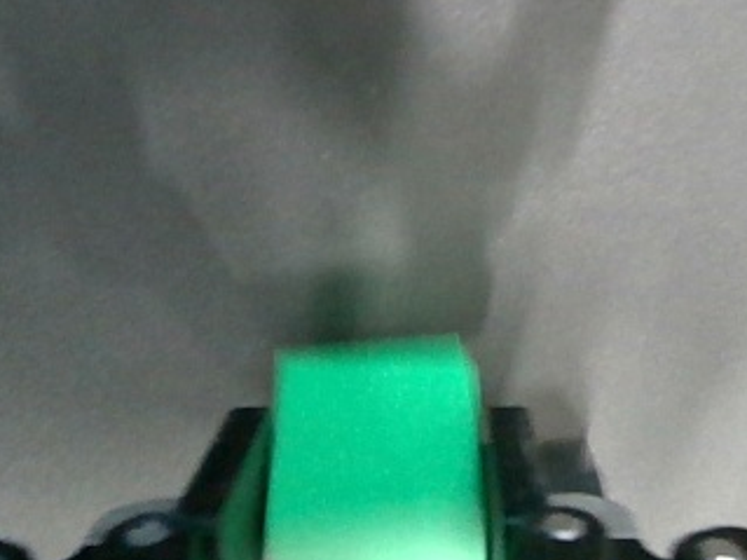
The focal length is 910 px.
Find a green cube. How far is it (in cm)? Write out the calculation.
Pixel: (373, 486)
Opposite edges: (268, 494), (481, 487)
Span in pixels = sqrt((481 - 268)**2 + (494 - 487)**2) = 213 px
Physical span ~ 3.2 cm
Depth = focal length * physical span / span in pixels = 910 * 3.2 / 213 = 13.7 cm
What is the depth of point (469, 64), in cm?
13.8
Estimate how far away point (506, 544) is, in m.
0.117
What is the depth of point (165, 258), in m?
0.155
